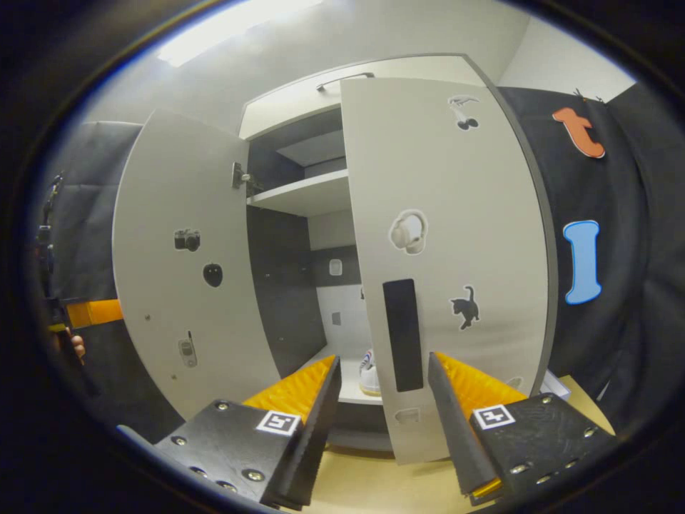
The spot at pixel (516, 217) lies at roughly 0.226m from the camera.
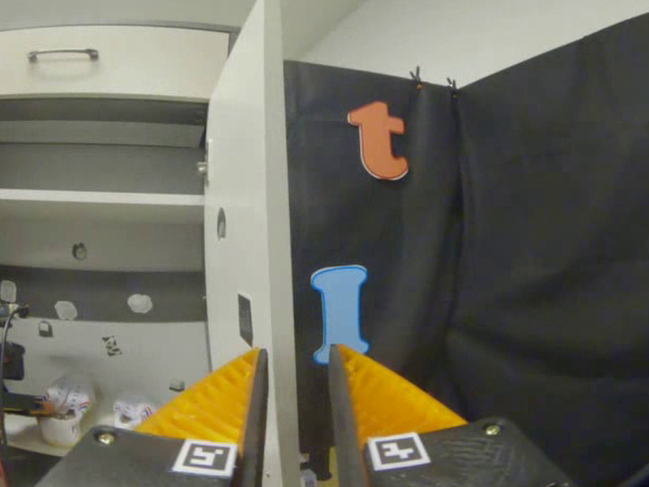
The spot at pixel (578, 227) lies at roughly 0.704m from the camera.
